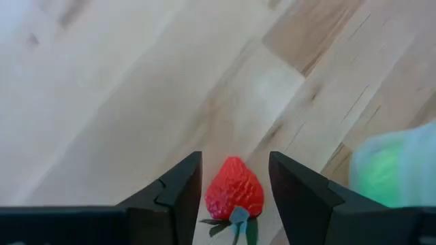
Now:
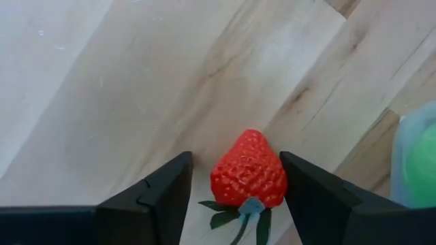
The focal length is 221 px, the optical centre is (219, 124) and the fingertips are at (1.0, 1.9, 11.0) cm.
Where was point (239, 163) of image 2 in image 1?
[225, 183]
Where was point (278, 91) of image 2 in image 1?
[258, 129]
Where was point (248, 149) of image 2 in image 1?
[230, 172]
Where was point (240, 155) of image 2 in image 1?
[225, 177]
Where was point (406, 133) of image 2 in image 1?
[358, 161]
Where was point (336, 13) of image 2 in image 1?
[299, 73]
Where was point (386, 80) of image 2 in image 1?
[338, 122]
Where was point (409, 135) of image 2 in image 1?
[360, 163]
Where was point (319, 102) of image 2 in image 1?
[290, 138]
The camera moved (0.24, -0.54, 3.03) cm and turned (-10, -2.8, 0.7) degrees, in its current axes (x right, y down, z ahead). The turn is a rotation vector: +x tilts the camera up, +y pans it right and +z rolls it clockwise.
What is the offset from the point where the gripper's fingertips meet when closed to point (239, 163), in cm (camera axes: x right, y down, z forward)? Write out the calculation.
In image 1: (225, 183)
Lens distortion: small
Corrected for the turn = (225, 183) rotated by (10, 2.8, -0.7) degrees = (236, 143)
Parallax in y = 143 − 163 = -20 px
Pixels from centre = 143 − 124 = 19 px
Depth = (focal length × move down − pixels from centre × move ahead) / parallax = (221 × (-0.54) − 19 × 3.03) / (-20) = (-119.34 − 57.57) / (-20) = -176.91 / (-20) = 8.8 cm
Right of the camera = (x − centre x) × depth / focal length = (239 − 219) × 8.8 / 221 = 0.8 cm
Down from the camera = (y − centre y) × depth / focal length = (163 − 124) × 8.8 / 221 = 1.6 cm
From the fingertips = (right, down, depth) − fingertips = (0.8, 1.6, 8.8) − (1.0, 1.9, 11.0) = (-0.2, -0.3, -2.2) cm
Would closing now pinch that exact spot? maybe
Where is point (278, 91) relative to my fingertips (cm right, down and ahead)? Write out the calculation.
In image 1: (258, 129)
Lens distortion: small
Corrected for the turn = (258, 129) rotated by (10, 2.8, -0.7) degrees = (270, 89)
Parallax in x = 270 − 278 = -8 px, too small to triangulate
Depth ≈ 10.9 cm
Right of the camera = (x − centre x) × depth / focal length = (278 − 219) × 10.9 / 221 = 2.9 cm
Down from the camera = (y − centre y) × depth / focal length = (91 − 124) × 10.9 / 221 = -1.6 cm
From the fingertips = (right, down, depth) − fingertips = (2.9, -1.6, 10.9) − (1.0, 1.9, 11.0) = (1.9, -3.5, -0.1) cm
Would closing now pinch that exact spot? no
